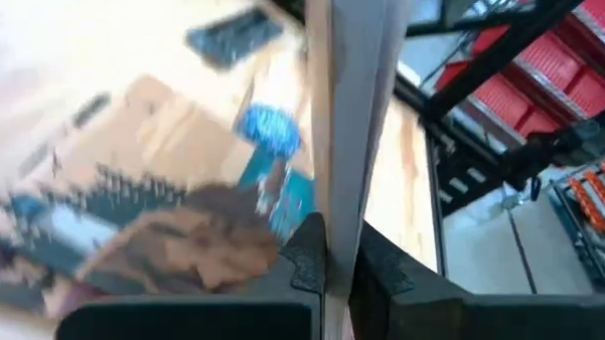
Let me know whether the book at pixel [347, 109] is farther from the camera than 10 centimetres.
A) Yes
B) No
B
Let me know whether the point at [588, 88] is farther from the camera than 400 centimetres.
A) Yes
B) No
B
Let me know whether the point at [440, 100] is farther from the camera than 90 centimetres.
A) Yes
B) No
B
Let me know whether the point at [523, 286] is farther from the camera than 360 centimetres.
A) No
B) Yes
A
